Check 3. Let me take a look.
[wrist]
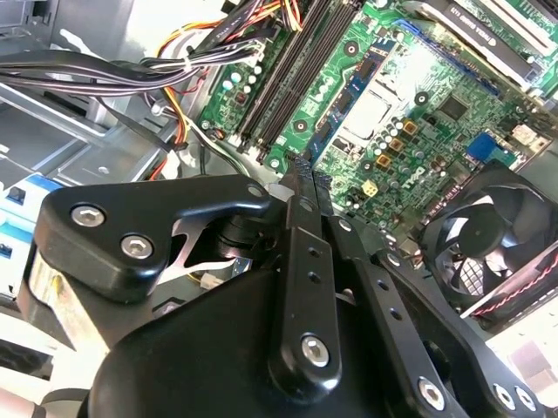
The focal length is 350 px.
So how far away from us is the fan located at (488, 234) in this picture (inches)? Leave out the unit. 9.4
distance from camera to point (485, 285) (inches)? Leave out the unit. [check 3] 9.0
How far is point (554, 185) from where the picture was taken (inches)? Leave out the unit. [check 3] 9.8
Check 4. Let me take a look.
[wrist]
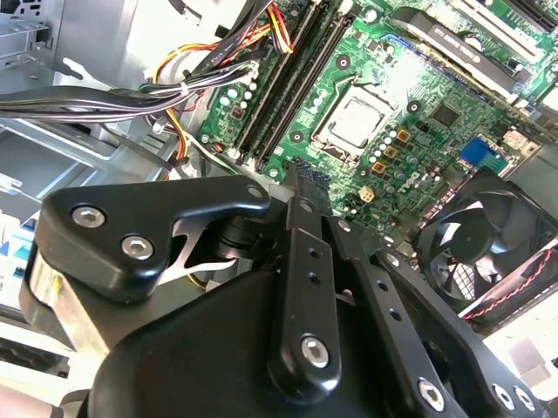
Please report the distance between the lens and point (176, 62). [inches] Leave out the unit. 11.7
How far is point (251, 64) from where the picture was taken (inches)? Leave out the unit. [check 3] 10.2
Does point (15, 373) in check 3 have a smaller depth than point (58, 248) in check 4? no
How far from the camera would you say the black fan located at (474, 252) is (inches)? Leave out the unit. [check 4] 9.8
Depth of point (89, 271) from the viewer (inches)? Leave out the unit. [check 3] 2.7
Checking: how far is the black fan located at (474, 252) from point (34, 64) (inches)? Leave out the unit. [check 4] 14.9
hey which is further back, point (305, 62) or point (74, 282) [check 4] point (305, 62)
